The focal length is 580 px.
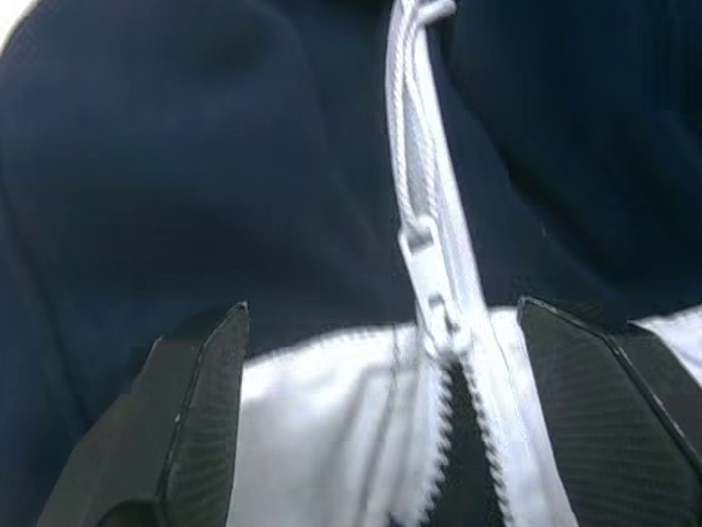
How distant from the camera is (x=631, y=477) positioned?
0.234 ft

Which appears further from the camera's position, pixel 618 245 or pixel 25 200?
pixel 618 245

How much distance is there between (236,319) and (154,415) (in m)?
0.03

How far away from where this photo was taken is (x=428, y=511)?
0.421 feet

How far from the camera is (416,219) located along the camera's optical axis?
134mm

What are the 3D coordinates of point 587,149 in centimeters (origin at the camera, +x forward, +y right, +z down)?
(14.7, 5.8, -2.8)

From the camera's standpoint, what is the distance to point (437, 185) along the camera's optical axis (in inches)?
5.34

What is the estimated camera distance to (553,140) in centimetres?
14.5

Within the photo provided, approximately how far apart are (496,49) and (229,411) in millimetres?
107

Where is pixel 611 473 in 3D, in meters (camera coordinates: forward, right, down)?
(0.076, 0.034, 0.027)

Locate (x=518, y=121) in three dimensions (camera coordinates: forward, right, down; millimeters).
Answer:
(143, 40, -34)

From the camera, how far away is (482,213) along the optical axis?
0.453 ft

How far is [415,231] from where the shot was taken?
0.13m

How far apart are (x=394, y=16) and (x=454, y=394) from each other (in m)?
0.09

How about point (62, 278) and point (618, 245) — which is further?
point (618, 245)

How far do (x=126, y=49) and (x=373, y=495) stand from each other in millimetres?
108

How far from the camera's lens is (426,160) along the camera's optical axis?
0.447 feet

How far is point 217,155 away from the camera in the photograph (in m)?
0.12

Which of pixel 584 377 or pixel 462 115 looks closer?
pixel 584 377

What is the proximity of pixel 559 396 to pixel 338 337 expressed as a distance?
0.05m
